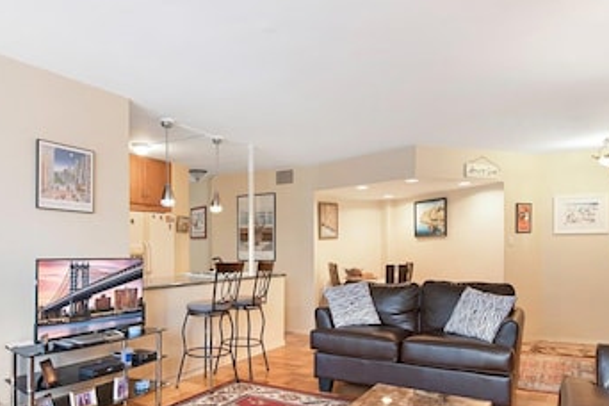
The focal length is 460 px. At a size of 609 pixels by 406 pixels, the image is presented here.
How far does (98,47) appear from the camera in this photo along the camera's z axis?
9.14 feet

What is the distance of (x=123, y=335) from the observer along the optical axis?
119 inches

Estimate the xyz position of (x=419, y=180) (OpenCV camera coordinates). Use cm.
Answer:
(136, -23, 601)

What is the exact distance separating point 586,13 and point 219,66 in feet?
6.81

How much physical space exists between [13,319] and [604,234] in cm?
654

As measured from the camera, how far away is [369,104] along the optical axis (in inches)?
164

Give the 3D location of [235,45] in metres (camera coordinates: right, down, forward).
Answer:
(-0.44, -0.93, 2.87)

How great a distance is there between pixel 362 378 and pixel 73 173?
2.75 metres

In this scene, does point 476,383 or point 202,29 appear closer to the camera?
point 202,29

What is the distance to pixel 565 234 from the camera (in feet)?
20.9

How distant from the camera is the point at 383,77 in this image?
3539mm

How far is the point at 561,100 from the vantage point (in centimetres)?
423

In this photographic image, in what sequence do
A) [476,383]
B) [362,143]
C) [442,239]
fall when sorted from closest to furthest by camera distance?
1. [476,383]
2. [362,143]
3. [442,239]

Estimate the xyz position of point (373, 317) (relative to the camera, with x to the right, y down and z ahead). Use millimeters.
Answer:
(580, 1039, 4153)

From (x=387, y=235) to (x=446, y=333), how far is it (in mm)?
4048

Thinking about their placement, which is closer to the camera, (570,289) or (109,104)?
(109,104)

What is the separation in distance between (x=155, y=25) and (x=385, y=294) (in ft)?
9.80

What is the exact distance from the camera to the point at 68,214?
318 centimetres

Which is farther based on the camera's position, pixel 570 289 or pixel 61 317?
pixel 570 289

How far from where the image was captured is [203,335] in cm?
445

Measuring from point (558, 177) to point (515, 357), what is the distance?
3611 millimetres

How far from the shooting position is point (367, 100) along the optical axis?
406cm

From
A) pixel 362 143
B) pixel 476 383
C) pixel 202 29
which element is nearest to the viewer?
pixel 202 29
